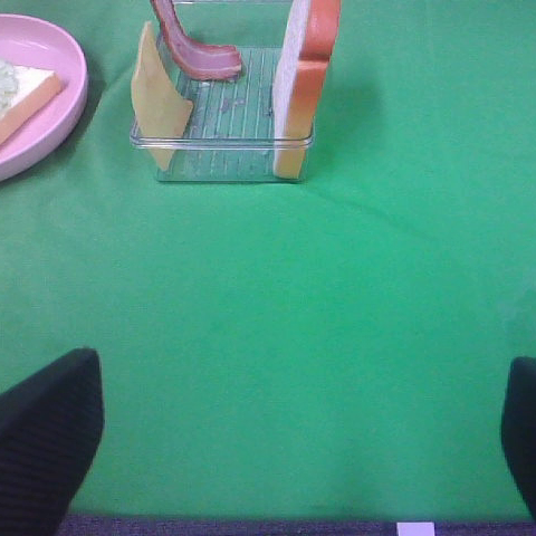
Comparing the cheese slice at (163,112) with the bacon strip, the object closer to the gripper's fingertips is the cheese slice.
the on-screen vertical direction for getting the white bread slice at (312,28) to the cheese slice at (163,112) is down
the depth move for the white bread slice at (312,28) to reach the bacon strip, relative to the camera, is farther
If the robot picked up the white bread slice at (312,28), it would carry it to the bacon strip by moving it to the left in the frame.
